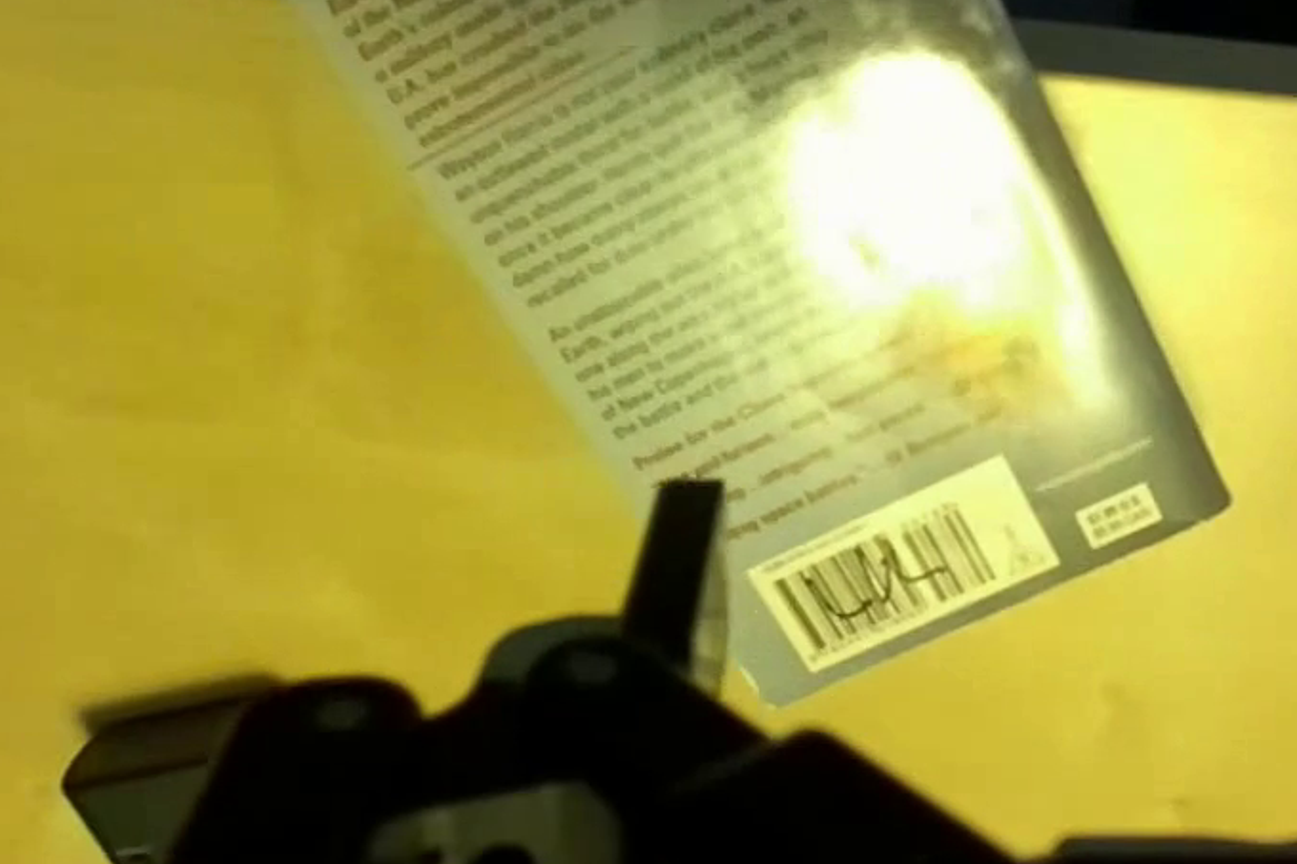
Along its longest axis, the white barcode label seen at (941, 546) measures 6 centimetres.
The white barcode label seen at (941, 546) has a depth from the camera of 28 centimetres.
